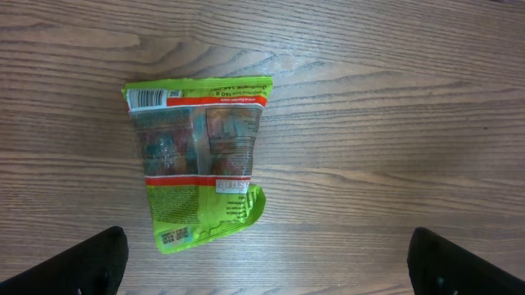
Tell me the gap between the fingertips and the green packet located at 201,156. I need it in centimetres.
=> 16.6 cm away.
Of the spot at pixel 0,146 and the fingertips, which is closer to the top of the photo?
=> The spot at pixel 0,146 is closer to the top edge than the fingertips.
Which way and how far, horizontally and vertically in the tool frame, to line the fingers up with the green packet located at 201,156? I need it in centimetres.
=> Shift 5.7 cm to the left and 4.4 cm down.
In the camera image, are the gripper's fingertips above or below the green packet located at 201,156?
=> The gripper's fingertips appear below the green packet located at 201,156 in the camera image.
